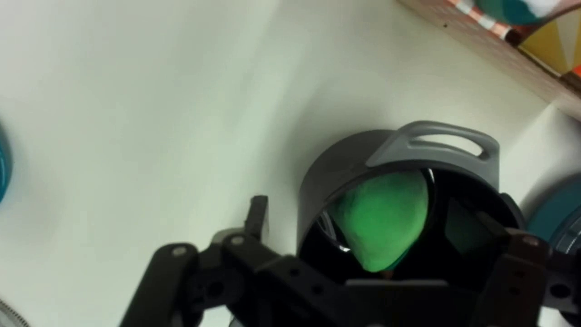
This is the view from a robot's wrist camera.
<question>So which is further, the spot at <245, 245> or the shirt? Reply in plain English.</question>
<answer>This photo doesn't show any shirt.</answer>
<question>For this image, is the camera closer to the green plushy or not, when compared with the spot at <97, 128>?</question>
<answer>Yes</answer>
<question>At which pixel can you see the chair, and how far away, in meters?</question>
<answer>I can't answer that: there isn't a chair in the photo.</answer>
